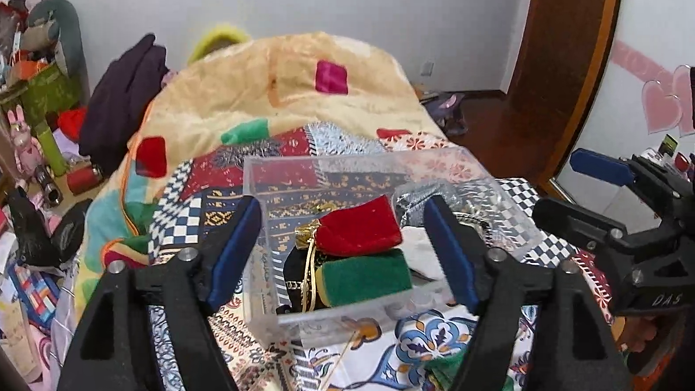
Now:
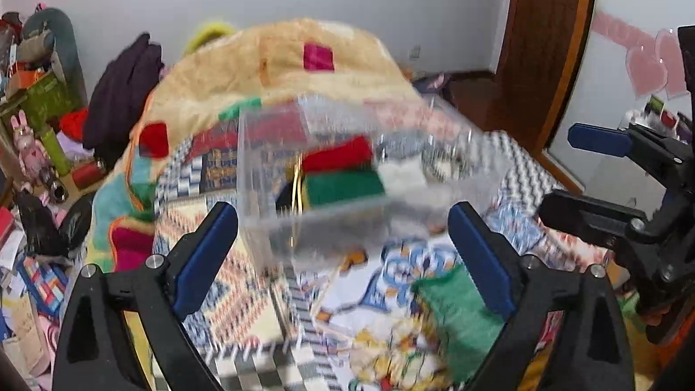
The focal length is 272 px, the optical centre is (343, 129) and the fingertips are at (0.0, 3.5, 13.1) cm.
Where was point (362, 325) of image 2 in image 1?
out of view
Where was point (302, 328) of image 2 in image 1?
out of view
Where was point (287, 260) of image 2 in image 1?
[296, 335]
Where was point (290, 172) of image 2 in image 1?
[302, 239]
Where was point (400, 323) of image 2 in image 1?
out of view
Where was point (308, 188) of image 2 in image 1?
[324, 275]
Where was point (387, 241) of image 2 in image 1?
[401, 314]
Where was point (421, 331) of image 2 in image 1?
out of view
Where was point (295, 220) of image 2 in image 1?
[307, 312]
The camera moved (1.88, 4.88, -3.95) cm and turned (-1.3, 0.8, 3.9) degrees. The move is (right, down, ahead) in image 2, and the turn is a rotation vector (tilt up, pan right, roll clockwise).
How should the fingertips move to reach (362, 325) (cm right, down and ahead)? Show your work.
Match in image 1: out of view, so can't triangulate
Estimated depth ≈ 17.0 cm
Right of the camera ≈ 1.5 cm
Down from the camera ≈ 15.1 cm
From the fingertips = (right, down, depth) - fingertips = (1.5, 15.1, 17.0) - (0.0, 3.5, 13.1) = (1.5, 11.6, 3.9) cm
Between the fingers? no
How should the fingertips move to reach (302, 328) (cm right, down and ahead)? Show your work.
Match in image 1: out of view, so can't triangulate
Estimated depth ≈ 16.4 cm
Right of the camera ≈ -3.1 cm
Down from the camera ≈ 15.1 cm
From the fingertips = (right, down, depth) - fingertips = (-3.1, 15.1, 16.4) - (0.0, 3.5, 13.1) = (-3.1, 11.6, 3.3) cm
Between the fingers? no
